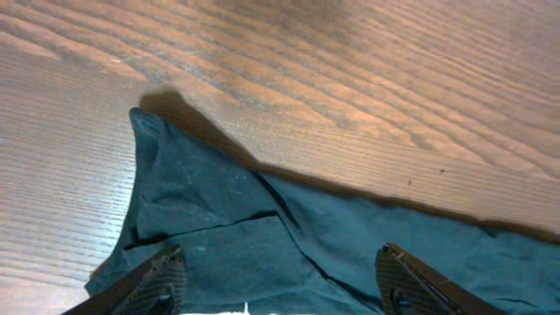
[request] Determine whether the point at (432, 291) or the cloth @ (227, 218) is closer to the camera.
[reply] the point at (432, 291)
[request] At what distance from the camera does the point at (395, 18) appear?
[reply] 0.254 meters
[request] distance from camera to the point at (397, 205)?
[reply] 0.288 meters
